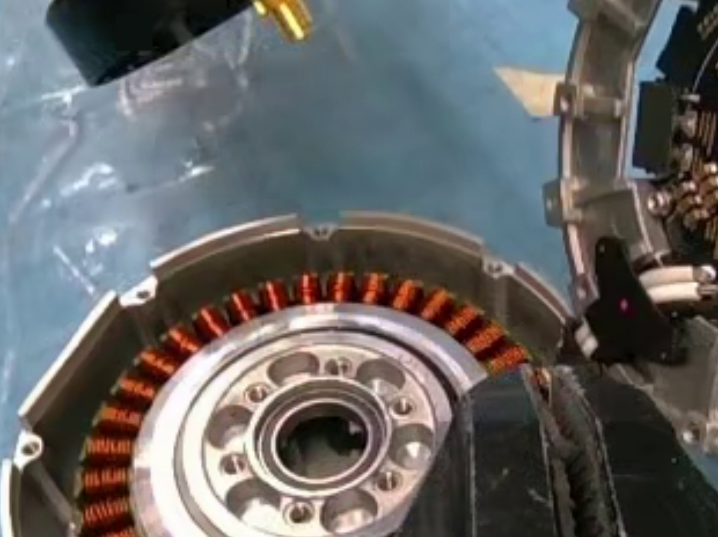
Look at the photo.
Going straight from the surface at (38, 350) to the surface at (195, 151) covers 0.073 meters.
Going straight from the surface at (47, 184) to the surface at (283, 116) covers 0.064 meters.
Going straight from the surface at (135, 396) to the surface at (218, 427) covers 0.016 meters.
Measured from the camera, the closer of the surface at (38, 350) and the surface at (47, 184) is the surface at (38, 350).
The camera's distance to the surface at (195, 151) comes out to 0.247 meters.
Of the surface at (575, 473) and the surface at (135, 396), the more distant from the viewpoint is the surface at (135, 396).
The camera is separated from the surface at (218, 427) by 0.150 meters.
